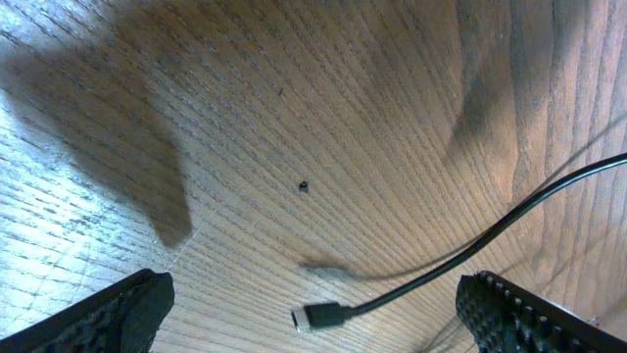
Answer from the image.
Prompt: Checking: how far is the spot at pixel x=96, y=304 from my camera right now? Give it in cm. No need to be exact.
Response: Roughly 7 cm from the viewpoint.

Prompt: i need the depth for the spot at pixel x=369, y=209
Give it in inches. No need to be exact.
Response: 5 in or so.

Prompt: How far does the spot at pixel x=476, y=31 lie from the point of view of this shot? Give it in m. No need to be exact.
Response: About 0.10 m from the camera.

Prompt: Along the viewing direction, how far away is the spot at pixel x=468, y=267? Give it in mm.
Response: 191 mm from the camera.

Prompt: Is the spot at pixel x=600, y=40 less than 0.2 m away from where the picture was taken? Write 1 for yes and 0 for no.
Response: 1

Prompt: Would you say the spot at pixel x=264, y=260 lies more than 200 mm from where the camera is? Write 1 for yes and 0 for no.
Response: 0

